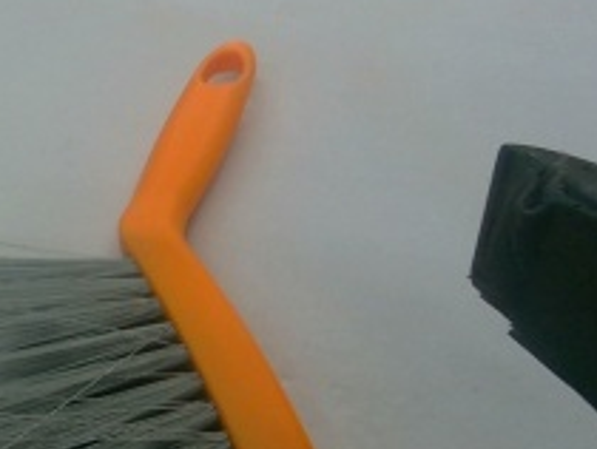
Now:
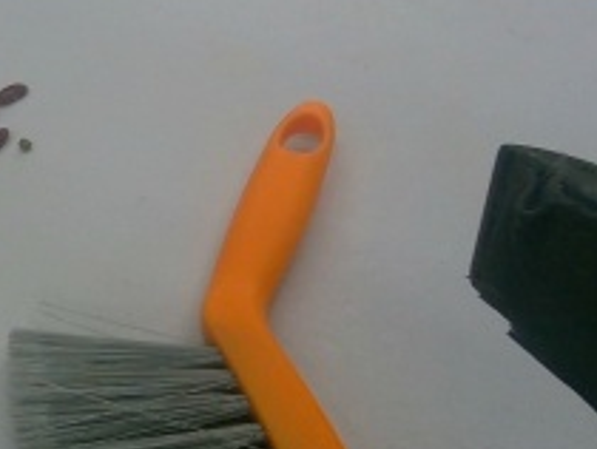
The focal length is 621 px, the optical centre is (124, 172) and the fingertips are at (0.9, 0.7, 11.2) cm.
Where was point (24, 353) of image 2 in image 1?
out of view
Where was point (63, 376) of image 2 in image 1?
out of view
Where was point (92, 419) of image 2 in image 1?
[7, 329]
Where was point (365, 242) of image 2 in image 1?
[287, 166]
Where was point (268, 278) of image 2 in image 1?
[187, 197]
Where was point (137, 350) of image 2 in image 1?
[55, 267]
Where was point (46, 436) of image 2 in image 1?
out of view
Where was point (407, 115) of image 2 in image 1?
[331, 53]
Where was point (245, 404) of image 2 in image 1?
[159, 306]
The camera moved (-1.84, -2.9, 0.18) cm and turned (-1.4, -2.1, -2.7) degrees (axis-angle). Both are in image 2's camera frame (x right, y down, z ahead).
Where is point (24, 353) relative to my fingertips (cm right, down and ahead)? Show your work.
Same point in image 1: out of view, so can't triangulate
Depth: about 18.4 cm
Right of the camera = (x - centre x) * depth / focal length = (24 - 124) * 18.4 / 621 = -3.0 cm
Down from the camera = (y - centre y) * depth / focal length = (353 - 172) * 18.4 / 621 = 5.4 cm
Offset = (right, down, depth) - fingertips = (-3.0, 5.4, 18.4) - (0.9, 0.7, 11.2) = (-3.9, 4.7, 7.2) cm
Is that point where the fingertips would close? no
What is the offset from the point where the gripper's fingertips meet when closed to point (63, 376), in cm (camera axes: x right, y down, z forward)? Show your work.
Same point in image 1: out of view, so can't triangulate
Depth: about 17.6 cm
Right of the camera = (x - centre x) * depth / focal length = (63 - 124) * 17.6 / 621 = -1.7 cm
Down from the camera = (y - centre y) * depth / focal length = (376 - 172) * 17.6 / 621 = 5.8 cm
Offset = (right, down, depth) - fingertips = (-1.7, 5.8, 17.6) - (0.9, 0.7, 11.2) = (-2.6, 5.1, 6.4) cm
Is that point where the fingertips would close? no
